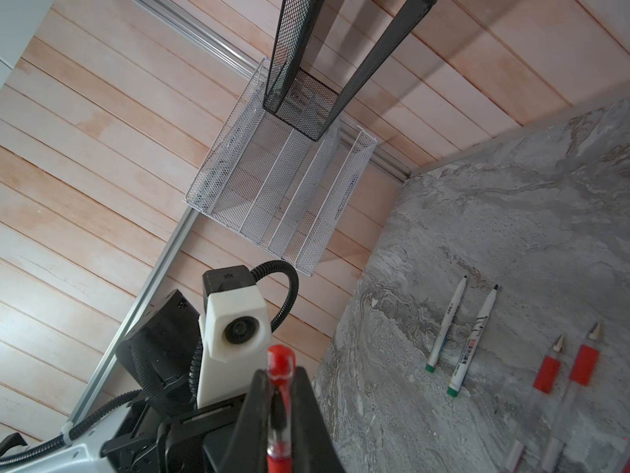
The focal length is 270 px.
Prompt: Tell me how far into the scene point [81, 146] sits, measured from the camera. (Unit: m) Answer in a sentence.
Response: Seen from the camera, point [81, 146] lies at a depth of 0.54 m.

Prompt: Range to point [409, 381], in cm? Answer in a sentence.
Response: From the viewpoint of this photo, point [409, 381] is 40 cm away.

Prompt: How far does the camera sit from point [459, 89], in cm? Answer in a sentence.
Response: The depth of point [459, 89] is 48 cm.

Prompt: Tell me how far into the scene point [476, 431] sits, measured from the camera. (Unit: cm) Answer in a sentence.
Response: The camera sees point [476, 431] at a depth of 30 cm.

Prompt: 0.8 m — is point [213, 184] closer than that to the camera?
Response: Yes

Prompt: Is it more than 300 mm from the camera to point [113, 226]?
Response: Yes

